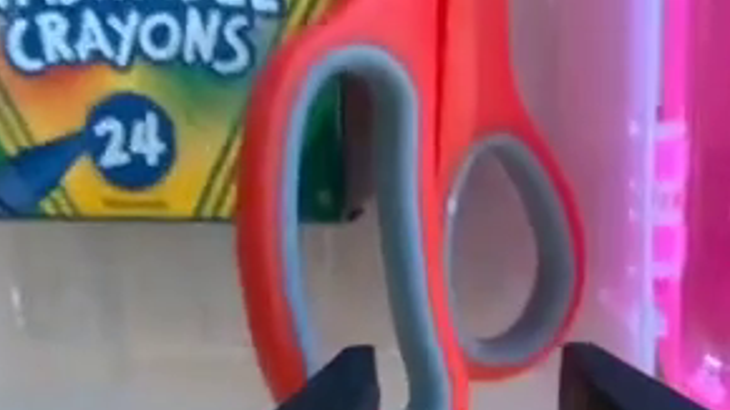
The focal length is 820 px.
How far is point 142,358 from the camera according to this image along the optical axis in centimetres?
17.8

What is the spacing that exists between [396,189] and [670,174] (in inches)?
1.72

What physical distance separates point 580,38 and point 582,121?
0.046 ft

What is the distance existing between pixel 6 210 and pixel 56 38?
1.22 inches

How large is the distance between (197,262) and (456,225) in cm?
5.6

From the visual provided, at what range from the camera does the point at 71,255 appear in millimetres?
176

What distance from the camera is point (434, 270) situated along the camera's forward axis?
13.1cm

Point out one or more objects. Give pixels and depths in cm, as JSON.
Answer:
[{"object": "red-handled scissors", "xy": [414, 262], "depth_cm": 13.1}]

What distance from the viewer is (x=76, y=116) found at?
0.450 feet

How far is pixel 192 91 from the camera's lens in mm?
134

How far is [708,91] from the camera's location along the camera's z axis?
15.7cm

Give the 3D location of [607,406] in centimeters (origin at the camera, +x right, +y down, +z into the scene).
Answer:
(2.6, 2.1, 8.5)

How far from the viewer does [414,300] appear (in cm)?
13.1

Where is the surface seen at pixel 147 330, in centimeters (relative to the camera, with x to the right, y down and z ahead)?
(-4.7, 2.7, 17.7)

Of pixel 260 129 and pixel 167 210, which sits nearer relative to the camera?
pixel 260 129

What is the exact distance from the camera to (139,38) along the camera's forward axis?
0.134 metres

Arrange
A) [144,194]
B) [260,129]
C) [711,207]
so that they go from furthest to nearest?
[711,207], [144,194], [260,129]

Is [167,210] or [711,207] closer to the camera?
[167,210]
